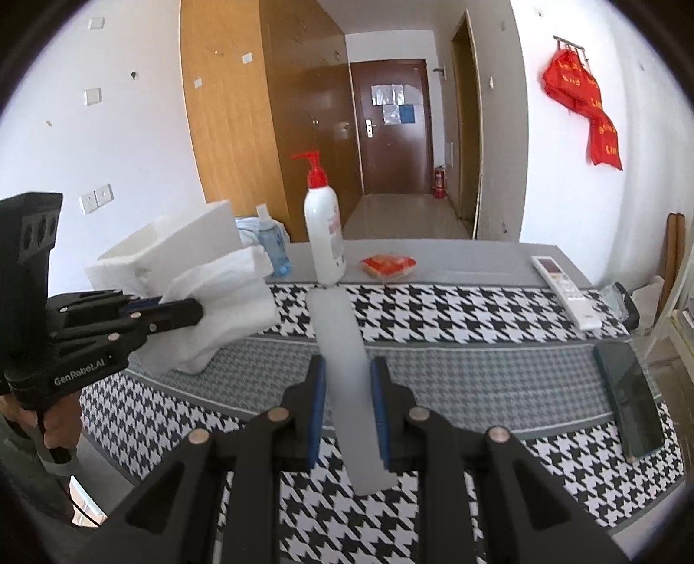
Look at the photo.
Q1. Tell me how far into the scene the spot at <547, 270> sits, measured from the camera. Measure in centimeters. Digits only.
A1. 34.6

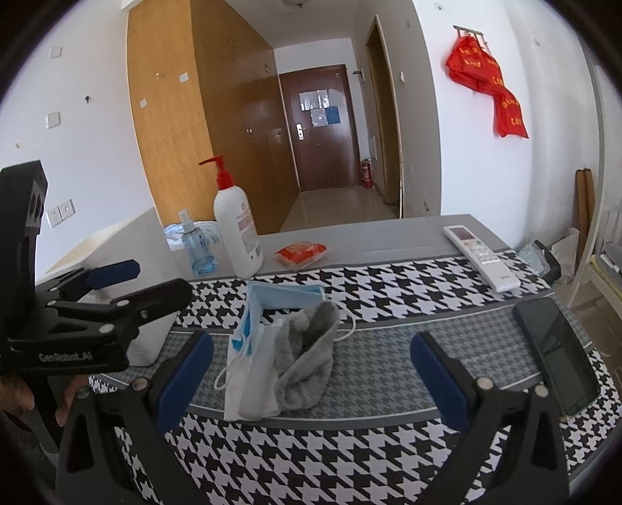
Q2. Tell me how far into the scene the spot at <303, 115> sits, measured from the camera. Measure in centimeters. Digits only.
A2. 315.2

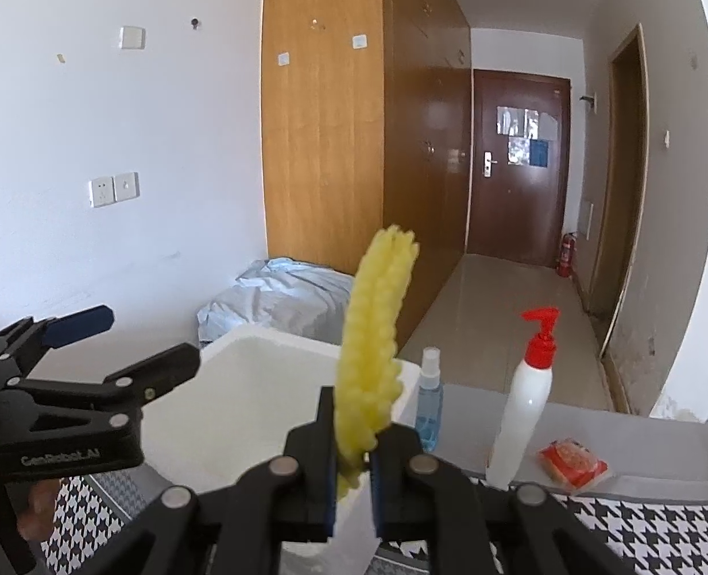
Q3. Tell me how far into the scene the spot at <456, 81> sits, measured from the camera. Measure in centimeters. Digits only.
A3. 236.6

